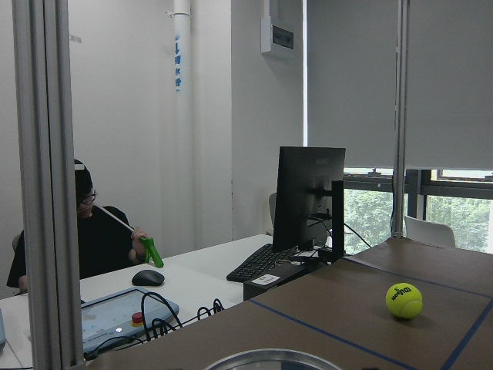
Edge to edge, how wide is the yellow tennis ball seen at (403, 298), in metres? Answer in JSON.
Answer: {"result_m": 0.065}
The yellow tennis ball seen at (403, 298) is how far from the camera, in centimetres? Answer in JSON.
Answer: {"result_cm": 69.7}
